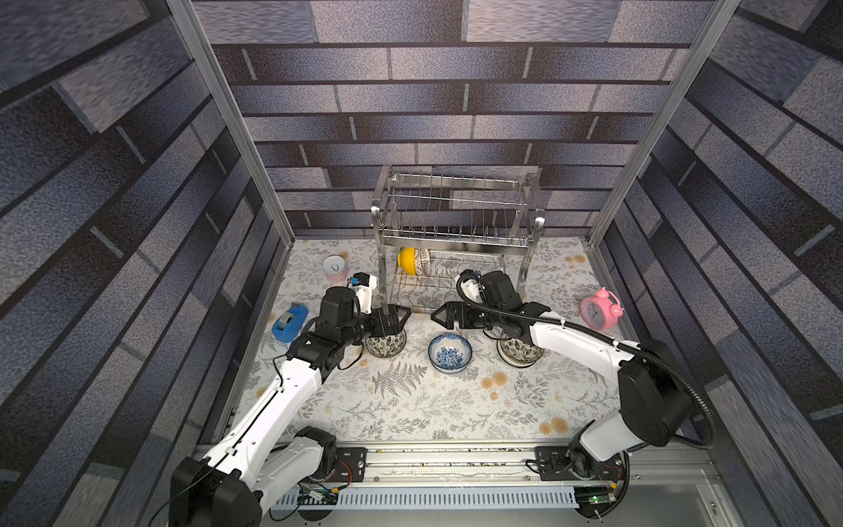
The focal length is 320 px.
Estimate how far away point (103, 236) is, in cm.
54.1
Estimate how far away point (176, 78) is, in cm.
71.3
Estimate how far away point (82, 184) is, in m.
0.507
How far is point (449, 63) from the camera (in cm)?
82.1
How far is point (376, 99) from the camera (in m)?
0.880
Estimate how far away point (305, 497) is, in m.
0.733
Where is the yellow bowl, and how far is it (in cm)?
(406, 258), 102.8 cm
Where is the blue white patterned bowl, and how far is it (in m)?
(448, 354), 0.905 m
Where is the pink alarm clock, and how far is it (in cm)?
(601, 311), 91.8 cm
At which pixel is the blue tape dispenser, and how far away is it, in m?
(291, 322), 0.960 m
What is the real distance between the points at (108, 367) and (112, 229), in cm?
24.1
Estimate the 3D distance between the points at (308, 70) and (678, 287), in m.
1.130
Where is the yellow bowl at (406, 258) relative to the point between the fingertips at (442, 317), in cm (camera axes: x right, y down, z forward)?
-10.6, -16.4, 17.7
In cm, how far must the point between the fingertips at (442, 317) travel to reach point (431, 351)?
10.8
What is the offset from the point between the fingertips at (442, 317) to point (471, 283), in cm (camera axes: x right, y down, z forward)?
6.9, -9.3, -5.6
